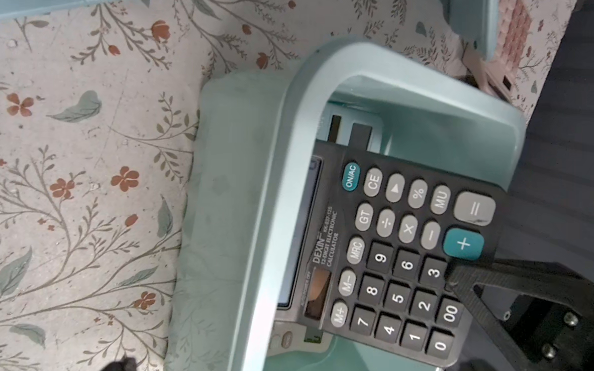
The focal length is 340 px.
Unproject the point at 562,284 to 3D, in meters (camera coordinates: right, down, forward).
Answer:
(0.147, 0.052, 0.190)

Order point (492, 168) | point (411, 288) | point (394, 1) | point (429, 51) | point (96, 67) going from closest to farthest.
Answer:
point (96, 67) < point (411, 288) < point (492, 168) < point (394, 1) < point (429, 51)

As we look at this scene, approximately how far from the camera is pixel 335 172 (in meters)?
0.215

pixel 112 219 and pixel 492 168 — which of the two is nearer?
pixel 112 219

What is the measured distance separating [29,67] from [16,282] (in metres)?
0.122

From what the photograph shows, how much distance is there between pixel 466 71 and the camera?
43.7cm

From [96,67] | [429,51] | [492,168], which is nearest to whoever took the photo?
[96,67]

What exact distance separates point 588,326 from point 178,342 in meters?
0.252

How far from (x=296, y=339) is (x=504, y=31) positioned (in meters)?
0.421

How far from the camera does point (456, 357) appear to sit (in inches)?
8.73

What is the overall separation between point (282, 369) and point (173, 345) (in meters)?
0.120

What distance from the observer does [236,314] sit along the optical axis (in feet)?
0.462

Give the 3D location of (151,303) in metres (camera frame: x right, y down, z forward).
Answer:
(-0.116, 0.088, 0.267)

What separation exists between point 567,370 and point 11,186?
328mm

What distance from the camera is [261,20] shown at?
251mm

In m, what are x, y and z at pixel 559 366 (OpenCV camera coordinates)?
(0.146, 0.095, 0.191)

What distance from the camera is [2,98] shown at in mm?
177

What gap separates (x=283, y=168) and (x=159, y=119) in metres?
0.144

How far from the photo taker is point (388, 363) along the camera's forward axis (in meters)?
0.321

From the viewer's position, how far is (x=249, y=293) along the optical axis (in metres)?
0.136

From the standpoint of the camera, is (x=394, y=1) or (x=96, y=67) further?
(x=394, y=1)

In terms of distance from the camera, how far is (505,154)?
0.248 meters

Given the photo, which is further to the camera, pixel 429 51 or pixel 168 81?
pixel 429 51
